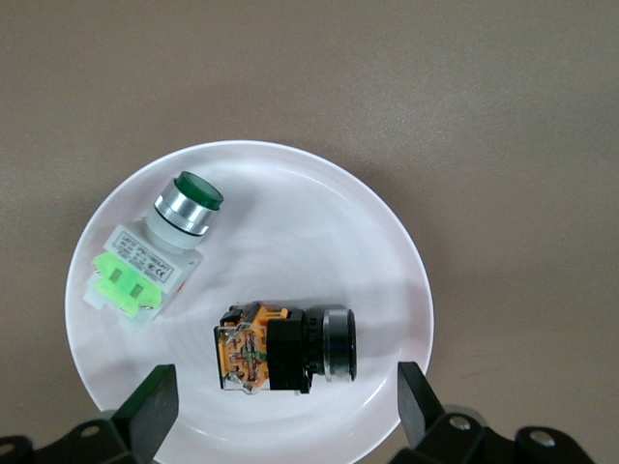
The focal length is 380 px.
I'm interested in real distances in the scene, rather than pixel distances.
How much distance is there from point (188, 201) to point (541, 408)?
220 millimetres

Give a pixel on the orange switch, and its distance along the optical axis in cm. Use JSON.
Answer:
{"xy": [285, 349], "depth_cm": 17.5}

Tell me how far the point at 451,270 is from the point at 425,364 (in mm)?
50

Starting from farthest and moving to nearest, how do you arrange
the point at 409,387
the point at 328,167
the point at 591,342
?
the point at 591,342 → the point at 328,167 → the point at 409,387

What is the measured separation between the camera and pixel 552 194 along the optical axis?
188mm

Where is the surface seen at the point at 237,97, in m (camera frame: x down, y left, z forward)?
(-0.068, 0.037, 0.185)

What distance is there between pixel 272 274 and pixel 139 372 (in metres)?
0.094

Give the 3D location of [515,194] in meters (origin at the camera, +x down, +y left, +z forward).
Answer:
(-0.020, -0.103, 0.188)

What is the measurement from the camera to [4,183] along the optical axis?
0.196 meters

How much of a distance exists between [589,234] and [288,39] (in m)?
0.181

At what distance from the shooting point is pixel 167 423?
0.456 ft

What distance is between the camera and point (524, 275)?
0.642 ft

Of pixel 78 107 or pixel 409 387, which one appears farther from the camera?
pixel 78 107

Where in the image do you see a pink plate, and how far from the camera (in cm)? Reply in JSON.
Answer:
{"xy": [319, 193], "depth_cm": 18.7}

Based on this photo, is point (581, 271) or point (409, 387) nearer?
point (409, 387)

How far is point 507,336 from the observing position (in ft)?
0.662

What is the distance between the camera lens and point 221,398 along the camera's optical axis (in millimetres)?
212

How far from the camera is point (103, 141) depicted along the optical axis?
191 millimetres

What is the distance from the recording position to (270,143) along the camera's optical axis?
0.170 metres
